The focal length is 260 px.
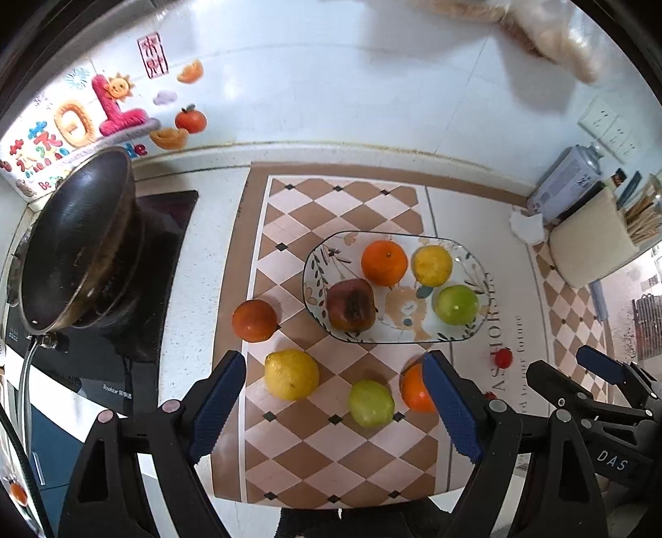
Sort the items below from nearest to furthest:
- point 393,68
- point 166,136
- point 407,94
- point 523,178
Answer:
point 393,68 → point 407,94 → point 166,136 → point 523,178

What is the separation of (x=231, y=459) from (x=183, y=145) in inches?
20.72

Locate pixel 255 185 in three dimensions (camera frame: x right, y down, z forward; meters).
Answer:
(-0.131, -0.146, 0.421)

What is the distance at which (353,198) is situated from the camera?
420 millimetres

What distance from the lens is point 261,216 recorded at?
395 mm

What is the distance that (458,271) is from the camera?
0.364 metres

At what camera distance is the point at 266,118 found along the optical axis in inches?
14.31

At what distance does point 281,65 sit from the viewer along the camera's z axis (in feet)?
0.894

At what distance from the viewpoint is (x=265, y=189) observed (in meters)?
0.418

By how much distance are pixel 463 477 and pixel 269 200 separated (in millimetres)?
537

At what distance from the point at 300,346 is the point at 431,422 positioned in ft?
0.681

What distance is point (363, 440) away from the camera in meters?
0.271

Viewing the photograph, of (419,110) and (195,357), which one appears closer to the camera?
(195,357)

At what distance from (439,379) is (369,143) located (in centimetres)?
42.4

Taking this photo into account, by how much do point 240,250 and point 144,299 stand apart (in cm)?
17.9

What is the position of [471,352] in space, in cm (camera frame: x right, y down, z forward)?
(20.8, 12.2, 32.4)

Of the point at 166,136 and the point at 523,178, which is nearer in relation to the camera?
the point at 166,136

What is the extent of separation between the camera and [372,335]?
0.311 meters

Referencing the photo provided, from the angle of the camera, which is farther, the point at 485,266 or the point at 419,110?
the point at 485,266

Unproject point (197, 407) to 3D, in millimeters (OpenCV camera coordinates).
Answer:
(-46, 46, 69)

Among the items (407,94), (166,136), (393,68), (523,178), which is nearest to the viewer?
(393,68)

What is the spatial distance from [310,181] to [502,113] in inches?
14.47

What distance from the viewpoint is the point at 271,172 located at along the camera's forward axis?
0.435 meters
